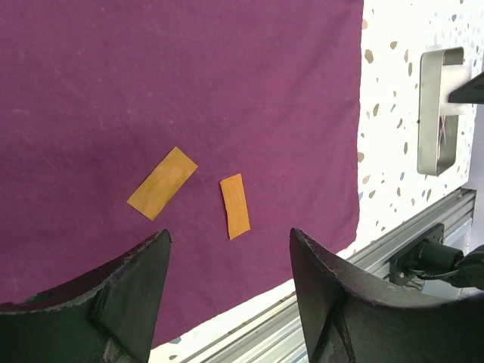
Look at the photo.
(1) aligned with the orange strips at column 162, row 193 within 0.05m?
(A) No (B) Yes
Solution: (A)
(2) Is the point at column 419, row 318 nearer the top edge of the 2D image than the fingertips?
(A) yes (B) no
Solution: (B)
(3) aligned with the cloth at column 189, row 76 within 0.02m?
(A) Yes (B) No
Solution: (B)
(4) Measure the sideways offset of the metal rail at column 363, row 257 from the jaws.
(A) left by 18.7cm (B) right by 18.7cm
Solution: (B)
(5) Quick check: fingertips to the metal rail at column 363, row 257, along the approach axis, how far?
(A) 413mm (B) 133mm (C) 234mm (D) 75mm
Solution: (B)
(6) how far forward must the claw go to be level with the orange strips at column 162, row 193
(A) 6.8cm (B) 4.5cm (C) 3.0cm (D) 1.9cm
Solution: (A)
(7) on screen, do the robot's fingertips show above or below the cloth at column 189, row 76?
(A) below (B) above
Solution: (A)
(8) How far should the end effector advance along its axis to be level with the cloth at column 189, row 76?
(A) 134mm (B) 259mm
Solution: (A)
